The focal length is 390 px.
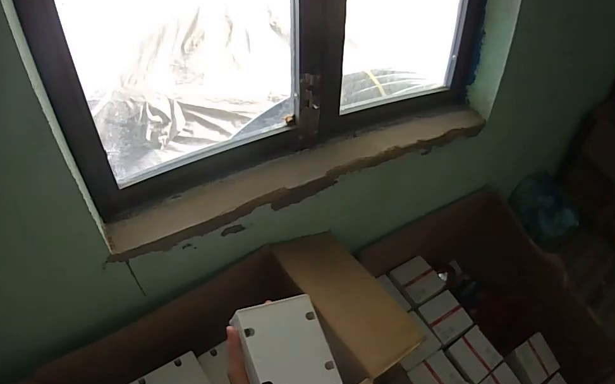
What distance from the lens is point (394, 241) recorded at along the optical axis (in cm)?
93.0

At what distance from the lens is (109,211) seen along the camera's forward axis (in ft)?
1.80

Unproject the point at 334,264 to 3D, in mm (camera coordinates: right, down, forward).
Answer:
(49, 128, 691)

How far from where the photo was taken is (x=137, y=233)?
0.52 m

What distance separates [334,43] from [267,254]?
1.244 ft

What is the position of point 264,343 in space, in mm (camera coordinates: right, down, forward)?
(-49, 183, 445)

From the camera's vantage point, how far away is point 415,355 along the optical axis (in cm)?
82.4

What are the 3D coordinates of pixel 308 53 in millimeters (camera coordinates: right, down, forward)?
(7, -219, 590)

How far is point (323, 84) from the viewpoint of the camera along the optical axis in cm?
64.4

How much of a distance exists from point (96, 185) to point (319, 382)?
406mm

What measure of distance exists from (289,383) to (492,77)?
0.78 meters

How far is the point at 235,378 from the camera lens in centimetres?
43.7

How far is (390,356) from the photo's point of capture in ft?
1.80

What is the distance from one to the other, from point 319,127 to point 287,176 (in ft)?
0.43

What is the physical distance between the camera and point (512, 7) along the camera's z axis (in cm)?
69.4

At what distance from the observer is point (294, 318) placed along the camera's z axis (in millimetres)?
483

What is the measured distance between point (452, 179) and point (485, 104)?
206 mm

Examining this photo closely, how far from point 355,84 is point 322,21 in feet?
2.45
